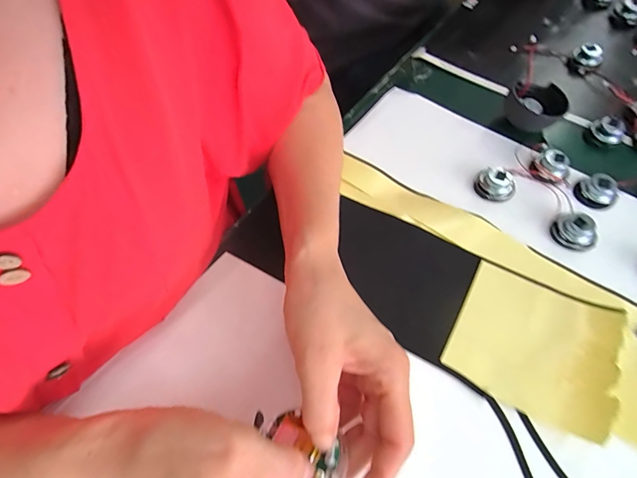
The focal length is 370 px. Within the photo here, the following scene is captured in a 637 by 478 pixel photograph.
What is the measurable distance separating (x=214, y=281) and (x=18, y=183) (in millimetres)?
176

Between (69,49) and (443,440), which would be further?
(443,440)

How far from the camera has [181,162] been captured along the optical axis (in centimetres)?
23.0

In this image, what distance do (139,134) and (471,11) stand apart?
0.536 metres

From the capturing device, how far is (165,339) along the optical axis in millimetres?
305

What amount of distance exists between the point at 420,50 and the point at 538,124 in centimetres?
18.8

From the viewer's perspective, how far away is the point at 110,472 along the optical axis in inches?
7.52

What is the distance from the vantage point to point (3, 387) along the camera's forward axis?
0.215 metres

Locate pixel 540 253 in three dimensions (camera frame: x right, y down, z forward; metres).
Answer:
(0.197, 0.013, 0.332)

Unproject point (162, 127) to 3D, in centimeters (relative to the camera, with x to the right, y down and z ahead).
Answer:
(-8.9, -6.4, 21.3)

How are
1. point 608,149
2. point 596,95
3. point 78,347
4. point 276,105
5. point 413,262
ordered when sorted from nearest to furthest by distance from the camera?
1. point 78,347
2. point 276,105
3. point 413,262
4. point 608,149
5. point 596,95

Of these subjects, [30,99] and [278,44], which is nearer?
[30,99]

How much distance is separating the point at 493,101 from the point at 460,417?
345mm

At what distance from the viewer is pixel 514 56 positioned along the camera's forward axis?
0.482 metres

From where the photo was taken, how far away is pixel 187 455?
0.597ft

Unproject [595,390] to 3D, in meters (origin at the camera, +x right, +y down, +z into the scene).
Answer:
(0.195, 0.106, 0.263)

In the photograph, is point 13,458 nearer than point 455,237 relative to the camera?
Yes

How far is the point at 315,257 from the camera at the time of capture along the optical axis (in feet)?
0.826

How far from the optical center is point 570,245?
33.2cm

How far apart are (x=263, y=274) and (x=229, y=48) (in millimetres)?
179

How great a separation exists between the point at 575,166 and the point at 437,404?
0.900 ft

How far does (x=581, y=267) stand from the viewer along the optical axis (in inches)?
12.78

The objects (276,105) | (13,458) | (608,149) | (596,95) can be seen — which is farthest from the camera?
(596,95)
